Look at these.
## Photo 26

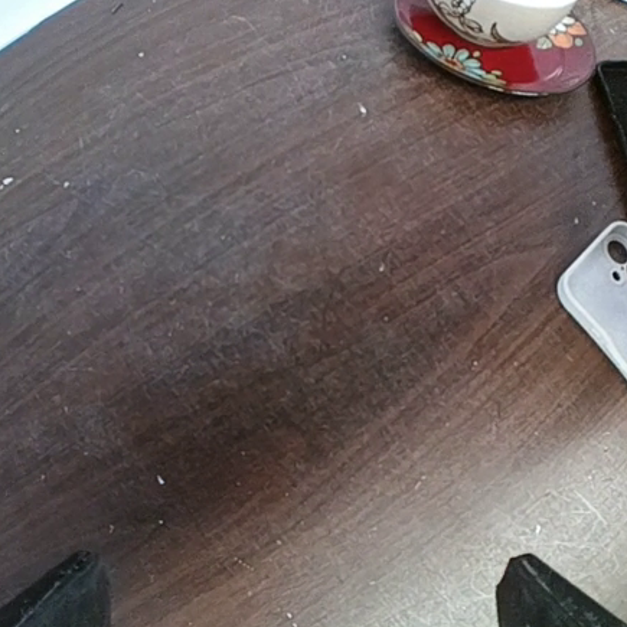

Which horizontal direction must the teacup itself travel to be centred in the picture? left
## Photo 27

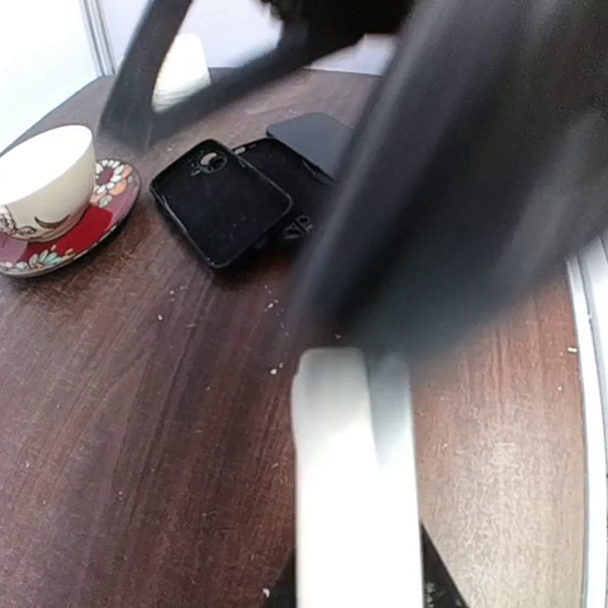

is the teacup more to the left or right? left
